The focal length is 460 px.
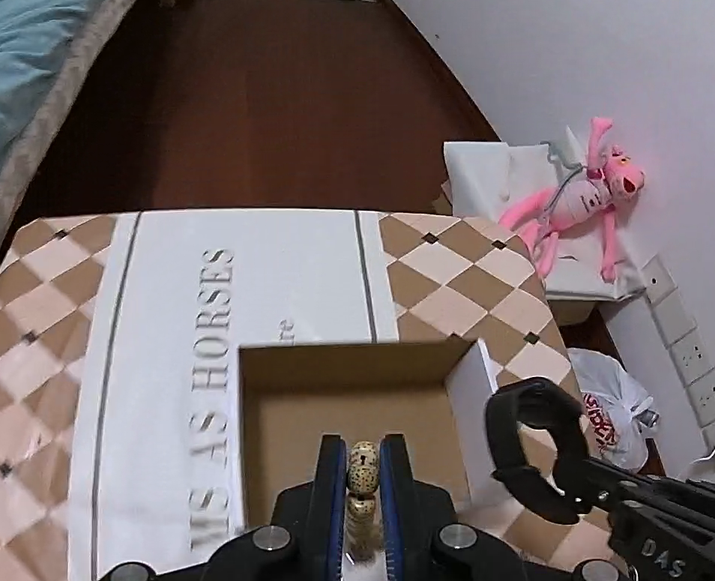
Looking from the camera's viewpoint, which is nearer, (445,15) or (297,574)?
(297,574)

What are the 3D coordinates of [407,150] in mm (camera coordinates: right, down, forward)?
(139, -395, 1250)

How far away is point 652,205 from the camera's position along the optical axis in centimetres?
71.7

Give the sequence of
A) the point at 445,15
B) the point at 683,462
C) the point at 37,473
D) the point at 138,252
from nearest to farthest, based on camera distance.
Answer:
the point at 37,473
the point at 138,252
the point at 683,462
the point at 445,15

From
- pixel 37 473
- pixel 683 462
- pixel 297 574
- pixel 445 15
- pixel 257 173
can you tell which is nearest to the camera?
pixel 297 574

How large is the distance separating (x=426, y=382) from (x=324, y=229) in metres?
0.17

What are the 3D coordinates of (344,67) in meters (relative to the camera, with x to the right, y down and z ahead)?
(-0.045, -0.786, 1.483)

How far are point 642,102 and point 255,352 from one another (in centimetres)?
83.3

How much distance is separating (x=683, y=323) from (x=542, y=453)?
553 mm

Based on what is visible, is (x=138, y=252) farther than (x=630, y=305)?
No

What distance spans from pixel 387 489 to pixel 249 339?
255 millimetres

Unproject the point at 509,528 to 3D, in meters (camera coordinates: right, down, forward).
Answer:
(0.109, 0.168, 0.284)

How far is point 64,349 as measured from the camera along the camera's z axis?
300mm

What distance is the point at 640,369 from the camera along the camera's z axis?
77.3cm

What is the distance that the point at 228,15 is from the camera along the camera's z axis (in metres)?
1.64

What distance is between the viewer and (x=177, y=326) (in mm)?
332

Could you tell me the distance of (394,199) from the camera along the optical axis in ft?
3.67

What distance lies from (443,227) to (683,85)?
0.59m

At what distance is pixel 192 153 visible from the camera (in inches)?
42.76

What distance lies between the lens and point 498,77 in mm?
1164

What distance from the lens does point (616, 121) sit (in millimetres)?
770

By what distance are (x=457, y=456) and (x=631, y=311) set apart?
2.217 ft

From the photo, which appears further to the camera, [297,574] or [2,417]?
[2,417]
